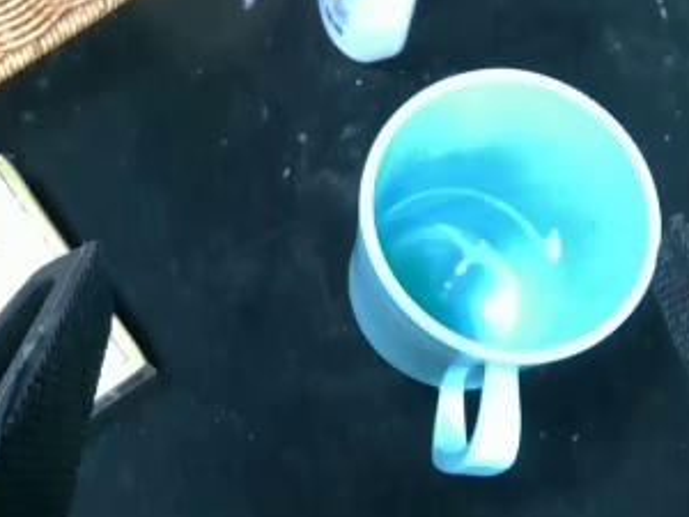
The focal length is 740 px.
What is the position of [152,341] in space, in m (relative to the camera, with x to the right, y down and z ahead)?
(-0.070, 0.030, 0.269)

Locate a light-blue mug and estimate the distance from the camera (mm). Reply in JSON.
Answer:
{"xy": [508, 219], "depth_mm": 254}

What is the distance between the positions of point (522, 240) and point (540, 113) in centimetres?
6.0

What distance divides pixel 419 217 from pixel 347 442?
0.274ft

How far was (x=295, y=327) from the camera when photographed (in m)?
0.27

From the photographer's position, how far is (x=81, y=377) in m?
0.10

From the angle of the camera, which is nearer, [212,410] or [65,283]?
[65,283]

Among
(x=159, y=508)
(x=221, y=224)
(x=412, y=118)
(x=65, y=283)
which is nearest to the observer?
(x=65, y=283)

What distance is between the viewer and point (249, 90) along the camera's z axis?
0.30 metres

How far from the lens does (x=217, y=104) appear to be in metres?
0.30

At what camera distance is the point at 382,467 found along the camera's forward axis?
0.26 meters

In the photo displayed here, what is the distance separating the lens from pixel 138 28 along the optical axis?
12.02 inches

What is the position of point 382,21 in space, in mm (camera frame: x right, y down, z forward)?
(14, -89, 283)

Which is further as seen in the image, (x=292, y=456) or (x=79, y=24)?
(x=79, y=24)

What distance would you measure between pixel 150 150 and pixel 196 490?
0.13 metres

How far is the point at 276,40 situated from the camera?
0.31 metres

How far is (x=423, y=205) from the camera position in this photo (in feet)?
0.85

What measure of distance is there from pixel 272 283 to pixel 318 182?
0.145 feet
